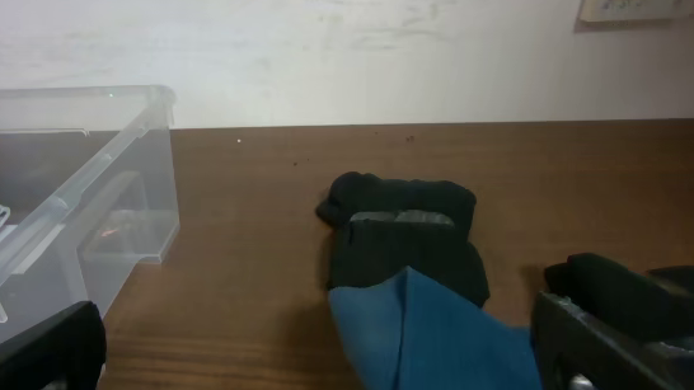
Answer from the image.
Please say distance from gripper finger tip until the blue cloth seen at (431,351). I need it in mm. The blue cloth seen at (431,351) is 134 mm away.
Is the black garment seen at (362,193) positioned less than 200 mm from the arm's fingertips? No.
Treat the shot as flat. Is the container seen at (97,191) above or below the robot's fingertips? The container seen at (97,191) appears above the robot's fingertips in the shot.
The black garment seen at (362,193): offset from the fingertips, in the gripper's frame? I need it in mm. The TCP reaches the black garment seen at (362,193) after a tool-frame translation of 60 mm right, 115 mm down and 287 mm forward.
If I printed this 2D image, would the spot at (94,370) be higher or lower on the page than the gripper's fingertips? In the 2D image, the spot at (94,370) appears lower than the gripper's fingertips.
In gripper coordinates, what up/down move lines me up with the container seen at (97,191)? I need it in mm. The up/down offset of the container seen at (97,191) from the tool axis, in gripper coordinates, is 48 mm down.
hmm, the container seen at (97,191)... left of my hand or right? That's left.
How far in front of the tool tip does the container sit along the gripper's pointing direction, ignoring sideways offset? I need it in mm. Looks like 159 mm.
